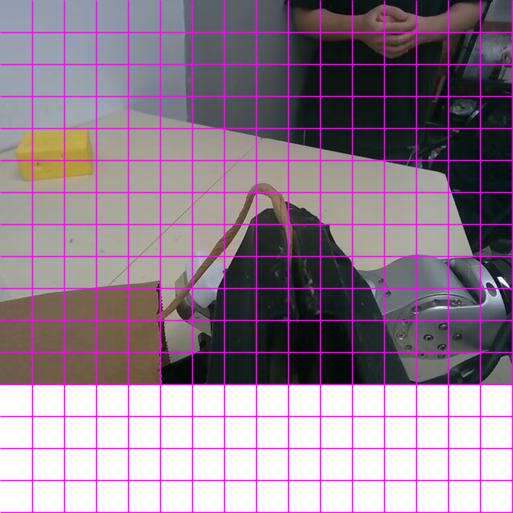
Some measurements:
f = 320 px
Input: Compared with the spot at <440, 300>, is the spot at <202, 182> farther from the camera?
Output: Yes.
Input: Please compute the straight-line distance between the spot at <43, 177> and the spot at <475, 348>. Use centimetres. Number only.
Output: 56.5
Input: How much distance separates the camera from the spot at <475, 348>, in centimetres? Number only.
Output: 19.8
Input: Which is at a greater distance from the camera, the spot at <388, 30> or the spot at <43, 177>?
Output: spot at <388, 30>
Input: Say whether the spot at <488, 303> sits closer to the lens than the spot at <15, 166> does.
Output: Yes.
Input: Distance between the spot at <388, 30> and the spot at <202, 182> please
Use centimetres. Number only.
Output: 57.4
